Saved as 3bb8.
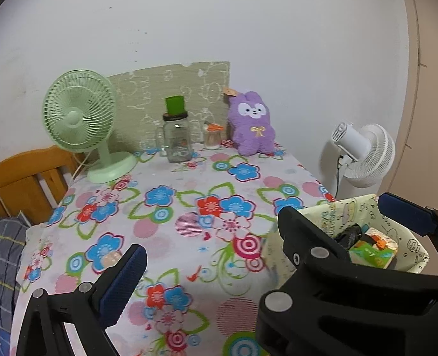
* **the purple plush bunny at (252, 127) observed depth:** 0.562 metres
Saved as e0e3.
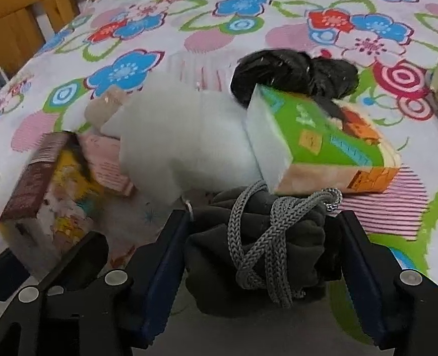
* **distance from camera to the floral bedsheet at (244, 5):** 0.346 metres
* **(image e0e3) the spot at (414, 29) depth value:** 0.255 metres
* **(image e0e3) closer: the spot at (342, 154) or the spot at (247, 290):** The spot at (247, 290)
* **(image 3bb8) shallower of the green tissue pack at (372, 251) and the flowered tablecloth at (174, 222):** The green tissue pack
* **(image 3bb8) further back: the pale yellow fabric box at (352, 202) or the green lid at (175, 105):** The green lid
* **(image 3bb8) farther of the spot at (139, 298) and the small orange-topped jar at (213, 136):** The small orange-topped jar at (213, 136)
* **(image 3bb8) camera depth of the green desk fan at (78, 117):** 0.349 metres
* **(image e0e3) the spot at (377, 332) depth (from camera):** 0.065 metres
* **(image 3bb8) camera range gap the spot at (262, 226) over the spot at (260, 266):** 0.070 metres
